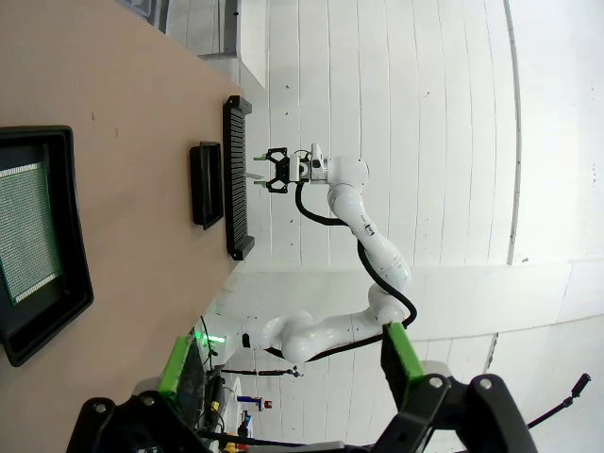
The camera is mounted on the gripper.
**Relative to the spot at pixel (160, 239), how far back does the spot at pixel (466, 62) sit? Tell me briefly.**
It's 128 centimetres farther away.

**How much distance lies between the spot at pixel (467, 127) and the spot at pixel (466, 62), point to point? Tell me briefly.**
Looks like 44 centimetres.

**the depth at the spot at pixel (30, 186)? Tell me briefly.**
Around 25 centimetres.

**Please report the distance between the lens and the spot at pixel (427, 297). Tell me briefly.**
217 centimetres or so.

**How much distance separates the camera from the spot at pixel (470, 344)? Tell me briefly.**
Roughly 223 centimetres.

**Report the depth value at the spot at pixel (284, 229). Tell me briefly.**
Approximately 218 centimetres.

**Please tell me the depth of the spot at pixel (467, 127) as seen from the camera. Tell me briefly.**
Somewhere near 192 centimetres.

